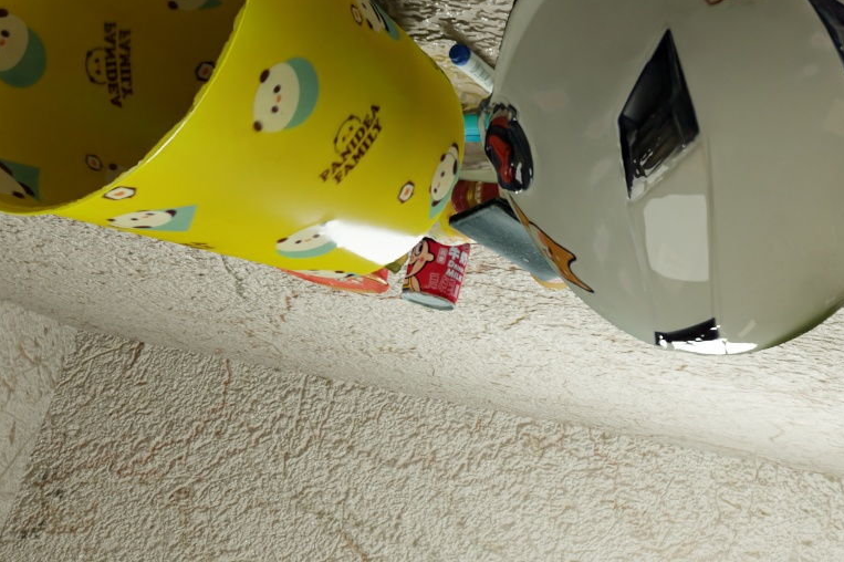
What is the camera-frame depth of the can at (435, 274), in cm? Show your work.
Edge pixels: (441, 243), (424, 306)
Real size across the line of sight ≈ 7.6 cm
Size in pixels = √((441 - 424)² + (306 - 243)²) = 65 px
Focal length ≈ 1020 px
Distance = focal length · real size / size in pixels = 1020 · 7.6 / 65 = 119.3 cm
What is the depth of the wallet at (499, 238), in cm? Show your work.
Edge pixels: (451, 218), (560, 280)
Real size across the line of sight ≈ 11.6 cm
Size in pixels = √((560 - 451)² + (280 - 218)²) = 125 px
Distance = focal length · real size / size in pixels = 1020 · 11.6 / 125 = 94.7 cm
